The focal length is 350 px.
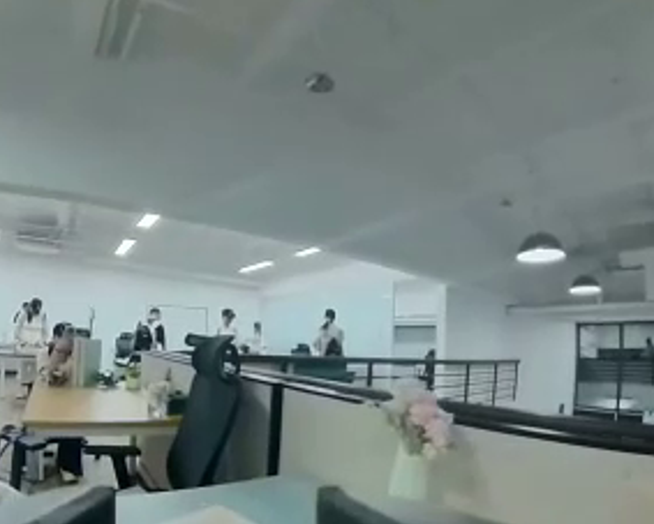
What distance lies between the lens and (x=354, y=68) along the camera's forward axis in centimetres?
298.6

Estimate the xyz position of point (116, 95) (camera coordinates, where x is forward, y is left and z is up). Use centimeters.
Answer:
(232.3, 156.6, 140.5)

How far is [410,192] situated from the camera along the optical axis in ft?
14.159

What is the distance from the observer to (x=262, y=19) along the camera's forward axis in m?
2.458

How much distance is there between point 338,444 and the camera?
87.1 centimetres

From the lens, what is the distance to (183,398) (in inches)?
56.52

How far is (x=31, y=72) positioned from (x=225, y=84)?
5.393 feet

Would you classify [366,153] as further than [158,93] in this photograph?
Yes

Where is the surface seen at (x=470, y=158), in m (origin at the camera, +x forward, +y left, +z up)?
(4.076, -1.656, 1.182)

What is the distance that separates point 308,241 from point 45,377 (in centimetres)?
262.7

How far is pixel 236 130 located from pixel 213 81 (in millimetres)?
488

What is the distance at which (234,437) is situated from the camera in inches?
46.63

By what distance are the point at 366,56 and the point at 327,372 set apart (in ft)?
9.898

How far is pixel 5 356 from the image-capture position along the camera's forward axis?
9.288 ft

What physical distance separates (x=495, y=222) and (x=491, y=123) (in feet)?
6.766

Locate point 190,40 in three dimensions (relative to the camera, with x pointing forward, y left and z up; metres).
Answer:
(2.517, 0.993, 1.878)

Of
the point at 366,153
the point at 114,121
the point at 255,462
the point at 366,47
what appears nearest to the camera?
the point at 255,462

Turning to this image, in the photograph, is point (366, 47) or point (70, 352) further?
point (366, 47)

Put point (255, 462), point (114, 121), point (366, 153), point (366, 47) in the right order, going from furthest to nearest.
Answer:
point (366, 153) → point (366, 47) → point (114, 121) → point (255, 462)

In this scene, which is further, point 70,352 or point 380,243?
point 380,243

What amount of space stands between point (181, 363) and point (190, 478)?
0.756m

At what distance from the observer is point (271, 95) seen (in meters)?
3.222

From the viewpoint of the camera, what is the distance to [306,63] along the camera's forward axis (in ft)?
9.553
